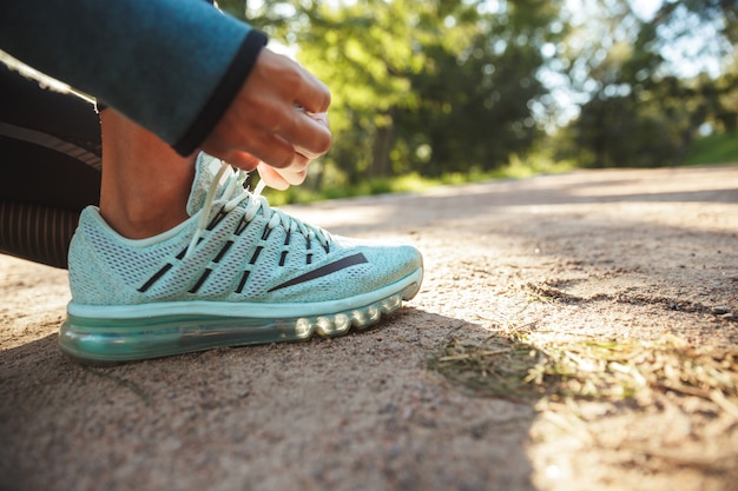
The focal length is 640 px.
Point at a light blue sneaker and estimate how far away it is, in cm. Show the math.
Location: (225, 278)
Endpoints: (73, 289), (420, 264)
Span in pixels = sqrt((420 - 73)^2 + (289 - 264)^2) = 348 px
Actual span: about 26.5 cm
Distance = focal length * actual span / span in pixels = 640 * 26.5 / 348 = 48.7 cm
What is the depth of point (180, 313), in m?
0.477
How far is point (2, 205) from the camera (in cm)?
58.5
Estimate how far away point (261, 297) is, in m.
0.496
